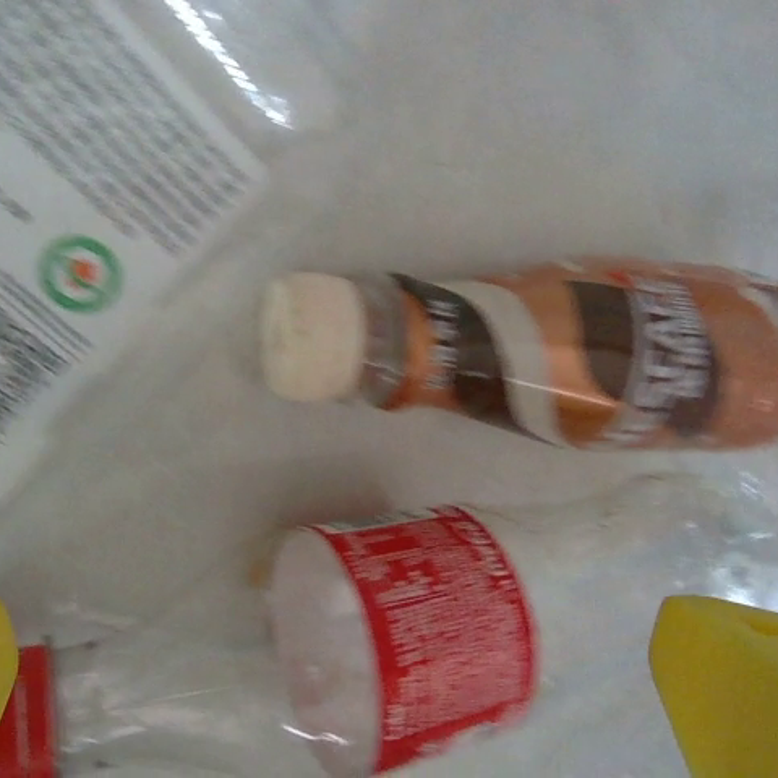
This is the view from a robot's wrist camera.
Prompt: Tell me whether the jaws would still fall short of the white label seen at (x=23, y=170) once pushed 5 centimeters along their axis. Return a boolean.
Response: True

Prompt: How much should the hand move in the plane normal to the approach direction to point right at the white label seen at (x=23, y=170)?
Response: Move the gripper 0.070 meters to the left and 0.054 meters up.

